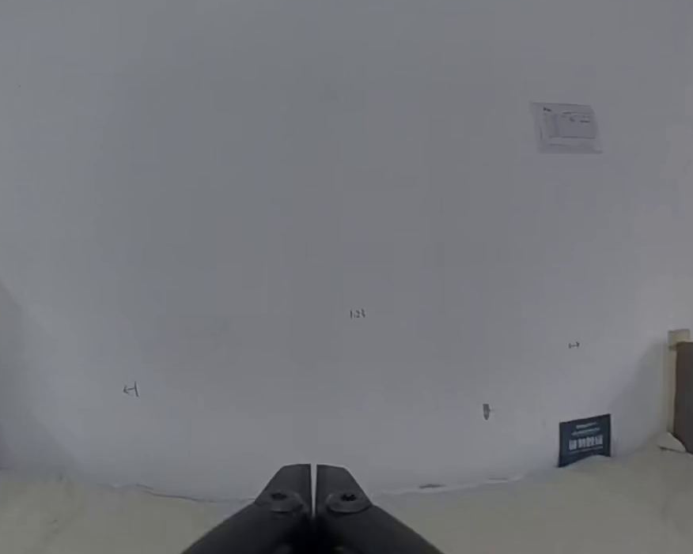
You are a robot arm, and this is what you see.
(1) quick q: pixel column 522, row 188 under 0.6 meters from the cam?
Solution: no
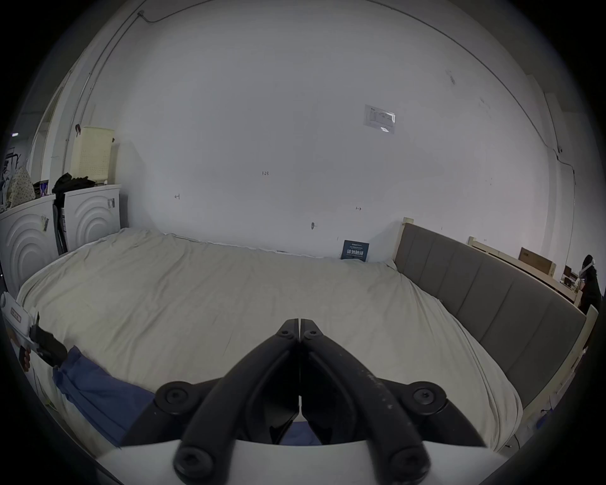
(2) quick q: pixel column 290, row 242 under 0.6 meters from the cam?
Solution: no
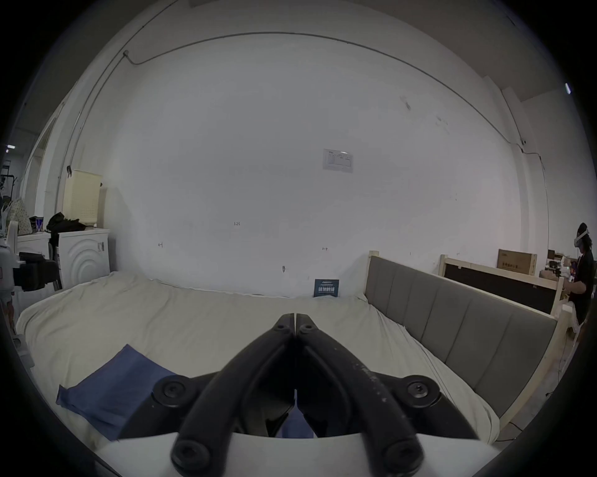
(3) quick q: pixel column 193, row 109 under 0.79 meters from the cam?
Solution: no
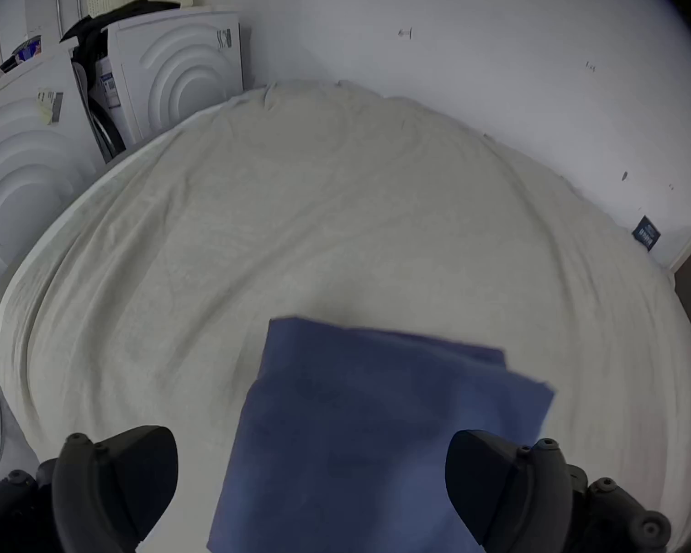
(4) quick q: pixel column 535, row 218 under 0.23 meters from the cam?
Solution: no
